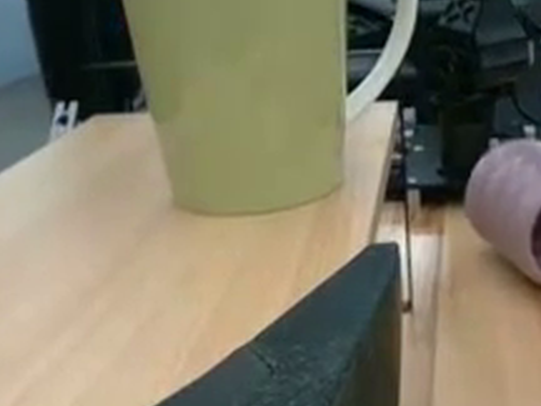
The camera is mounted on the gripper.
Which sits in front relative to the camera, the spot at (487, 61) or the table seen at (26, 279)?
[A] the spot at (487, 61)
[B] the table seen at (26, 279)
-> B
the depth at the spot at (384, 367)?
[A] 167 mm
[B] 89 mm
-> B
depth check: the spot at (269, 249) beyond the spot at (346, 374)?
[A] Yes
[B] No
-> A
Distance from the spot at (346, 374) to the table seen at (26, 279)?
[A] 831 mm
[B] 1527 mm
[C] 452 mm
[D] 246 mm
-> D
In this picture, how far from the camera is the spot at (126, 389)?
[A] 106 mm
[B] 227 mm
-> B
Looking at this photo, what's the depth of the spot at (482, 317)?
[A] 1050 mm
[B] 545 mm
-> B
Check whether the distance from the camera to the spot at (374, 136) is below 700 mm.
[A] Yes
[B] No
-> A
